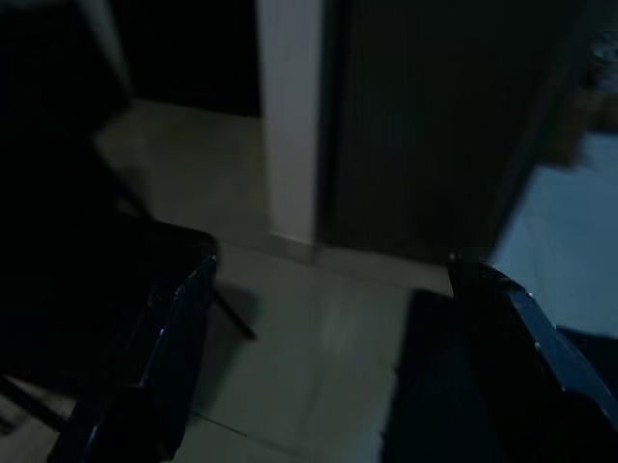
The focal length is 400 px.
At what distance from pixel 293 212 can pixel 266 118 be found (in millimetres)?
292

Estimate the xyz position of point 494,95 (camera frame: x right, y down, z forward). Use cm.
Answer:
(41.6, -30.8, 89.9)

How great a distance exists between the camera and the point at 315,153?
0.983 metres

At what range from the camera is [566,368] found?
2.65 inches

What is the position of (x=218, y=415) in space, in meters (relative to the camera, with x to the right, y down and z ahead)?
(-0.215, 0.425, 0.899)

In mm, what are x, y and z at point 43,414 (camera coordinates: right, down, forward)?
(-397, 273, 581)

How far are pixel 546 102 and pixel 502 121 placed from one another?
95 mm

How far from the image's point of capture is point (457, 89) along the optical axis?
90.5 centimetres

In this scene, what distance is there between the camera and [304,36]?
2.657 ft

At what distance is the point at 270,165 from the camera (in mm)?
1038

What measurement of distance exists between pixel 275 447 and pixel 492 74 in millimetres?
952

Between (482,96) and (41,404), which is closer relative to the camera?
(41,404)

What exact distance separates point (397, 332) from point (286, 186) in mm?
504

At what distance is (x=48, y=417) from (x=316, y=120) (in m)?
0.750

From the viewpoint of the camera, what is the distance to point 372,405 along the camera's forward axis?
0.930 m

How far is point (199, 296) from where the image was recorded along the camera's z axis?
3.77 inches

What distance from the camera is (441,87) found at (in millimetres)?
908

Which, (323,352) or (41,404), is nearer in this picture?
(41,404)

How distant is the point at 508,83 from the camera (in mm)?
884

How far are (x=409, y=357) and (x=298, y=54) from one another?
786 millimetres
